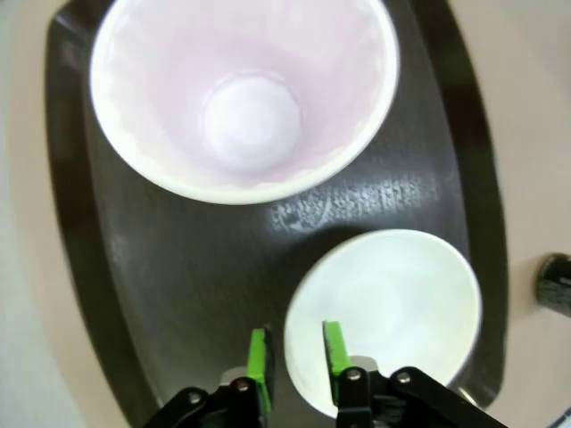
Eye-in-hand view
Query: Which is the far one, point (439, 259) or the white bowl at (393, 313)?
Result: The white bowl at (393, 313).
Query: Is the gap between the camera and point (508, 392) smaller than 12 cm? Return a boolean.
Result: False
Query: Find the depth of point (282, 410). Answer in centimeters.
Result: 20.9 cm.
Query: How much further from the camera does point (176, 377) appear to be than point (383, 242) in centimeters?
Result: 4.4 cm.
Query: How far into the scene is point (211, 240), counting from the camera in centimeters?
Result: 19.7 cm.
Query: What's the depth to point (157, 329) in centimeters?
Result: 19.8 cm.
